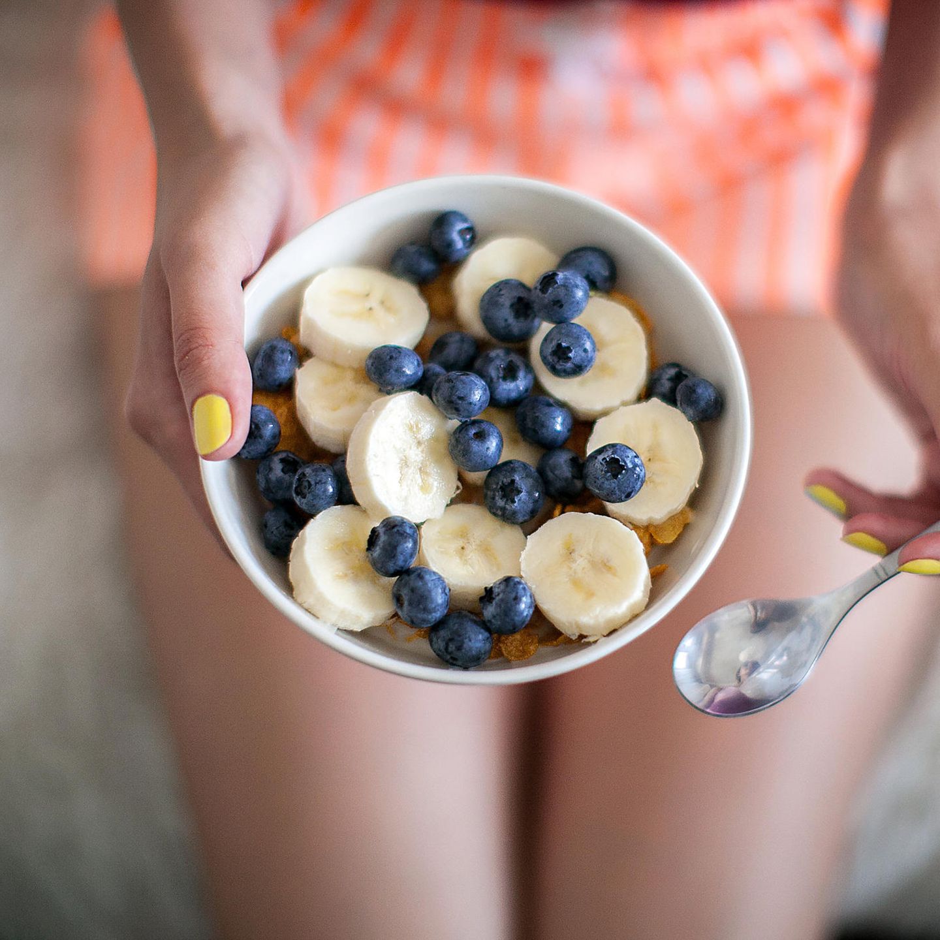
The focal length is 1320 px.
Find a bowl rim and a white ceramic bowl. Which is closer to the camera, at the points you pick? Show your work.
Bowl rim: pixel (591, 647), depth: about 32.9 cm
White ceramic bowl: pixel (559, 232), depth: about 37.0 cm
Comparison: 32.9 < 37.0
Closer: bowl rim
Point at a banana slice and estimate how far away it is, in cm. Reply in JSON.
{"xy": [401, 459], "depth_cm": 34.5}
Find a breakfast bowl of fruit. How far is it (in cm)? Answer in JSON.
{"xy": [480, 431], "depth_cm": 33.9}
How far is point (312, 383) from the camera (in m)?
0.360
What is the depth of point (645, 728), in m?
0.429
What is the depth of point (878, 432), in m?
0.450
